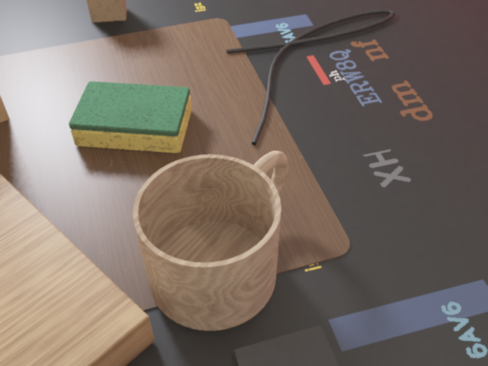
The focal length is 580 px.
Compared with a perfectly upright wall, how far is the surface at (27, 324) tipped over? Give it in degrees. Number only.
90
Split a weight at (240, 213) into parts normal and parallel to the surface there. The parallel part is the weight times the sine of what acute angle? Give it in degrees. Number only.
89
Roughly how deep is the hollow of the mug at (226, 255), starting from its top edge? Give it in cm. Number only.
6.2
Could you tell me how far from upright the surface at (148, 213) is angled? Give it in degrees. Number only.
0
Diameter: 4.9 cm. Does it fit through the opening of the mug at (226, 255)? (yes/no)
yes
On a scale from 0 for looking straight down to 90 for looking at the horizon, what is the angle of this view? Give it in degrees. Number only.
43
